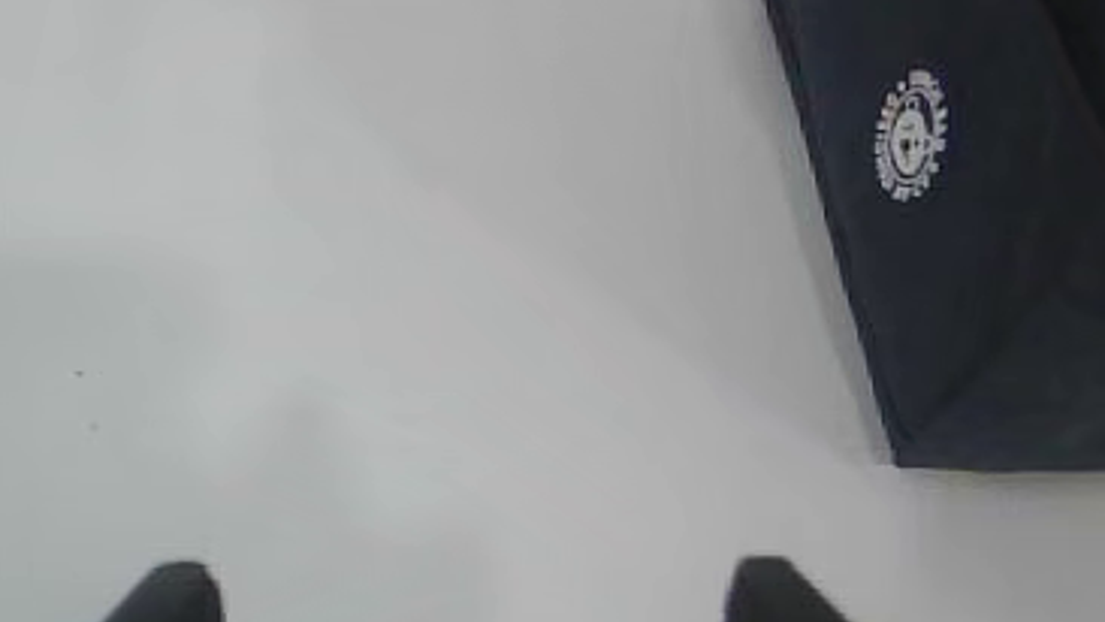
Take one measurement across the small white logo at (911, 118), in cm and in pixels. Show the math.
Real size ≈ 3.5 cm
Opposite edges: (905, 201), (916, 72)
Size in pixels = sqrt((916 - 905)^2 + (201 - 72)^2) = 129 px
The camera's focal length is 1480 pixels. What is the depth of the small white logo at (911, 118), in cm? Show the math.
Depth = focal length * real size / size in pixels = 1480 * 3.5 / 129 = 40.2 cm
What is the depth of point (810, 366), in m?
0.44
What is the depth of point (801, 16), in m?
0.49
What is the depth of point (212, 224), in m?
0.47
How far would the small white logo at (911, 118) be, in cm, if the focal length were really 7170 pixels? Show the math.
Depth = focal length * real size / size in pixels = 7170 * 3.5 / 129 = 194.5 cm
